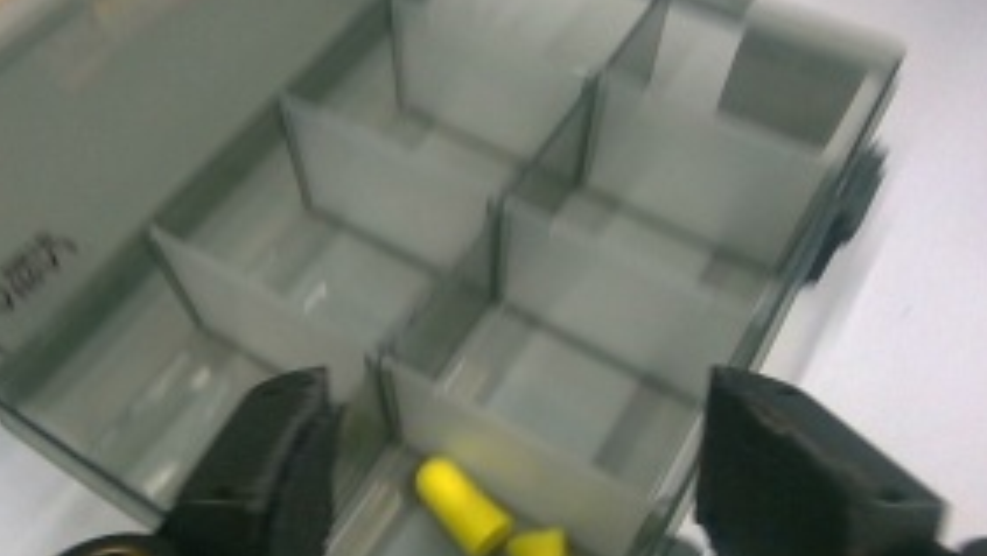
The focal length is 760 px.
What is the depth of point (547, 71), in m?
0.20
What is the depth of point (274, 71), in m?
0.25
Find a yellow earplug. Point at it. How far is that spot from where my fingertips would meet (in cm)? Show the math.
Where the fingertips would meet: pixel (516, 428), depth ≈ 11.4 cm
Yellow earplug: pixel (481, 526), depth ≈ 16.8 cm
Forward = object depth - fingertip depth = 16.8 - 11.4 = 5.4 cm
Right of the fingertips ≈ -0.3 cm
Down from the fingertips ≈ 2.5 cm
Straight-line distance = sqrt(forward^2 + right^2 + down^2) = sqrt(5.4^2 + (-0.3)^2 + 2.5^2) = 6.0 cm
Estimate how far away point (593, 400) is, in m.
0.19
